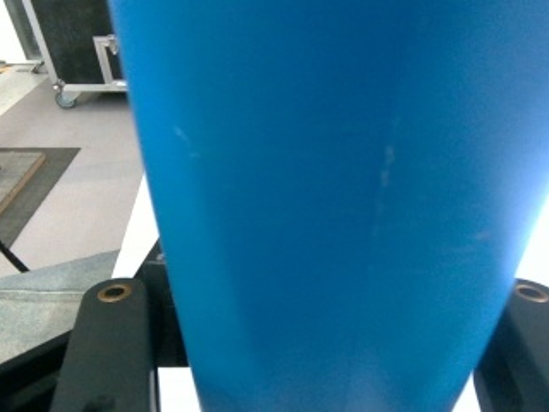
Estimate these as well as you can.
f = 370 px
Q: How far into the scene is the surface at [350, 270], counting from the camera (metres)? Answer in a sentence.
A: Its depth is about 0.048 metres.
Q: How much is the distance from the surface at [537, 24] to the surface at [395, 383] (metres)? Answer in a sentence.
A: They're about 0.053 metres apart.
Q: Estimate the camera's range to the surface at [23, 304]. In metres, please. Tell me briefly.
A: 0.295 metres.
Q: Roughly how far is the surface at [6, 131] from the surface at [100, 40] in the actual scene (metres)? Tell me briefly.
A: 0.598 metres or so.
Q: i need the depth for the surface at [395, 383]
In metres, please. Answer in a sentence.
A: Its depth is about 0.061 metres.
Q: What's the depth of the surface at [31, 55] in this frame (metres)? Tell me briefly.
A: Somewhere near 2.295 metres.
